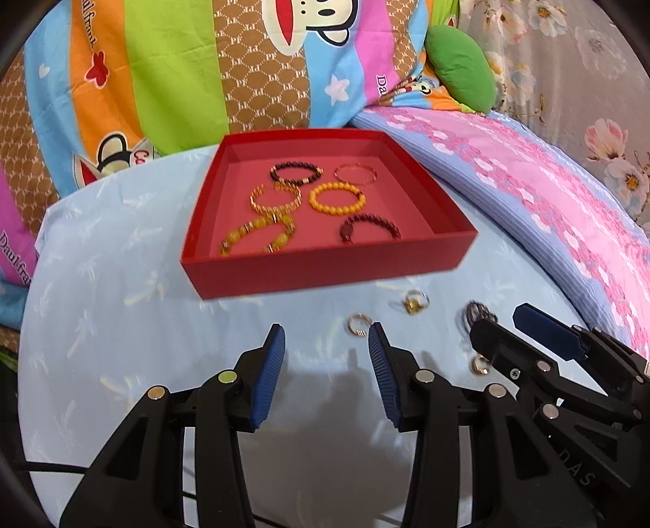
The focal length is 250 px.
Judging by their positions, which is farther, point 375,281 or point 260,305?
point 375,281

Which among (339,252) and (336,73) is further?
(336,73)

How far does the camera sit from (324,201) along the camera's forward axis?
28.2 cm

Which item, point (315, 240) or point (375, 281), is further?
point (315, 240)

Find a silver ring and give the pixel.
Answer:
[358,324]

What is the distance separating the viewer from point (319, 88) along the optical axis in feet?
1.152

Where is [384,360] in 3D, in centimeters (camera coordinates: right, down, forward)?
(2.4, 3.8, 9.2)

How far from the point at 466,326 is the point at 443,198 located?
0.130 meters

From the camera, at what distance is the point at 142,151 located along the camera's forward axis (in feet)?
0.979

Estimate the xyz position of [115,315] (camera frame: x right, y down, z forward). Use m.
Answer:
(-0.193, 0.048, 0.167)

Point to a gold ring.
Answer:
(414,303)

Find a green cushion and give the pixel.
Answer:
(459, 67)

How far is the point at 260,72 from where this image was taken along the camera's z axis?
0.293 meters

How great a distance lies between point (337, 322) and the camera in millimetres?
185

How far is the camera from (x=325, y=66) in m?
0.331

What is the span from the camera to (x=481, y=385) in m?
0.151

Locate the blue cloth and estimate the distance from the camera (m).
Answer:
(114,284), 0.187 m

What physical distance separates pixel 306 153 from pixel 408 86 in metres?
0.402

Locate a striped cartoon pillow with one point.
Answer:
(203,69)

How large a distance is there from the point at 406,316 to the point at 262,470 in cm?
15.7

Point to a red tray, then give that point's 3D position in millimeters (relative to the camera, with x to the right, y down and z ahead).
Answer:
[325, 266], at (0, 2, 181)

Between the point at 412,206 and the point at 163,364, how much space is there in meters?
0.306

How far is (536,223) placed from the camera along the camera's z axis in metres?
0.246
